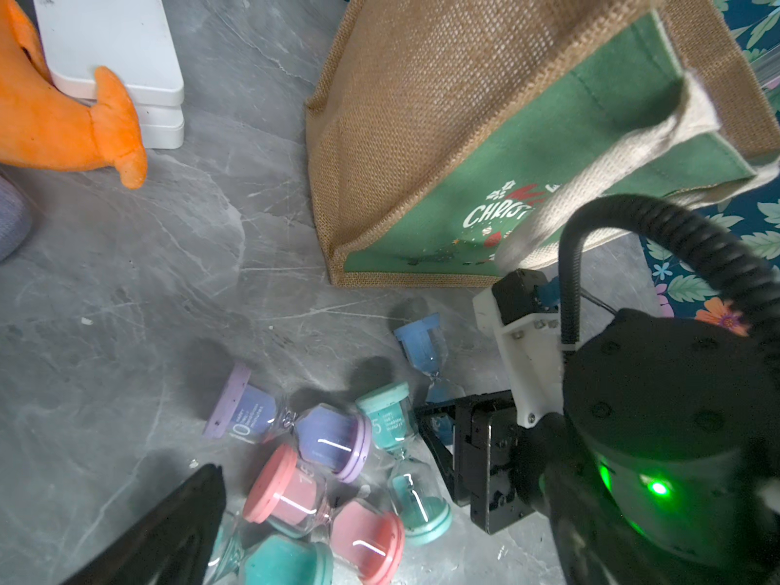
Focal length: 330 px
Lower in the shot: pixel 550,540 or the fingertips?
pixel 550,540
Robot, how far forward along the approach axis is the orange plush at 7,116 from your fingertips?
126 mm
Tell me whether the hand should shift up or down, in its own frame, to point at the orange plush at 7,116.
up
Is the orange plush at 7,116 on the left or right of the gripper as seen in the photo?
left
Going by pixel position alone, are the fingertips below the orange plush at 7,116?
yes
